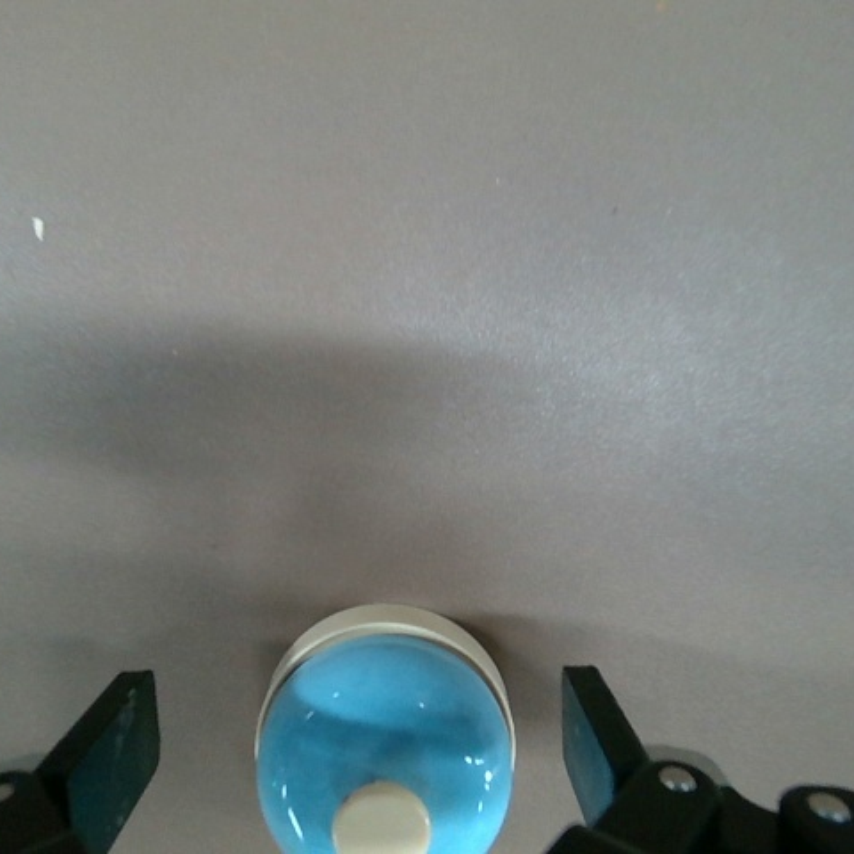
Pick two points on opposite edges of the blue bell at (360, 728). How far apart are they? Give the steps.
Actual size ~ 5.7 cm
Edge pixels: (257, 728), (513, 728)
Size in the image = 513 - 257 = 256 px
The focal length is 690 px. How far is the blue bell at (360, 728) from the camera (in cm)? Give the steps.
Depth = focal length * actual size / size in the image = 690 * 5.7 / 256 = 15.4 cm
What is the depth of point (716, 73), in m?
0.16
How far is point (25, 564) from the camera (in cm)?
17.3
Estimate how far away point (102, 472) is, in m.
0.17
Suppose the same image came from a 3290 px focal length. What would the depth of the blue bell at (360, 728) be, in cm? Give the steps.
Depth = focal length * actual size / size in the image = 3290 * 5.7 / 256 = 73.3 cm
